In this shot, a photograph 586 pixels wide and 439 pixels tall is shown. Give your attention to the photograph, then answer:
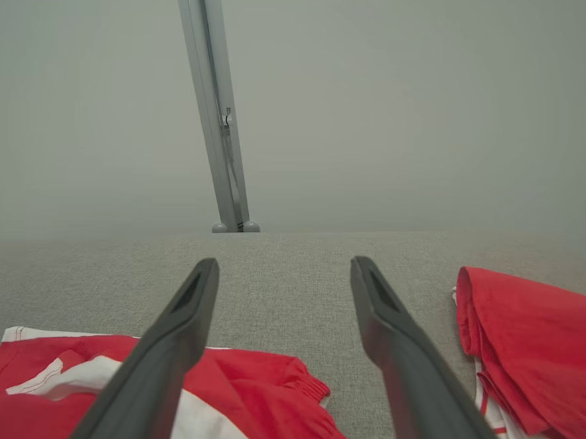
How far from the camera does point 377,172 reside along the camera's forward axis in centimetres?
71.3

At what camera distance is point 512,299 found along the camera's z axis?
274 mm

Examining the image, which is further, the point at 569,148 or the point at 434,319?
the point at 569,148

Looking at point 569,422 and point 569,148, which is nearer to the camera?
point 569,422

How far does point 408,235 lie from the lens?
469 millimetres

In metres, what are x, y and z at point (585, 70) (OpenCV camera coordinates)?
(0.509, -0.261, 0.582)

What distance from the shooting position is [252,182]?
764 millimetres

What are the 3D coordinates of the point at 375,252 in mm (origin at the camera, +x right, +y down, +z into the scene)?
(106, 43, 423)

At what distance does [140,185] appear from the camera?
0.778m

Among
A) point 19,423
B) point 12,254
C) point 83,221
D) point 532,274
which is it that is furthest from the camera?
point 83,221

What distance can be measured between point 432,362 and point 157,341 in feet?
0.197

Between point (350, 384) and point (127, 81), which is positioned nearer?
point (350, 384)

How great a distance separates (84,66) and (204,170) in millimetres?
315

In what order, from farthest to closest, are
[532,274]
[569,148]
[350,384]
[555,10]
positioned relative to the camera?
[569,148], [555,10], [532,274], [350,384]

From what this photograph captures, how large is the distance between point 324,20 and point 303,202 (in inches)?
14.14

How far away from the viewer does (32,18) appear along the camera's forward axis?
62.7 cm

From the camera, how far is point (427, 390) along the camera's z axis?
6.3 cm

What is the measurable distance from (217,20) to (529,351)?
68.0cm

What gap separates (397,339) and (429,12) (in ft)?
2.172

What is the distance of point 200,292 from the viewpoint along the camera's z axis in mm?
87

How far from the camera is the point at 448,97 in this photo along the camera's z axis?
2.072ft

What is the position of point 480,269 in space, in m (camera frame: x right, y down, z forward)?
(0.172, 0.047, 0.304)
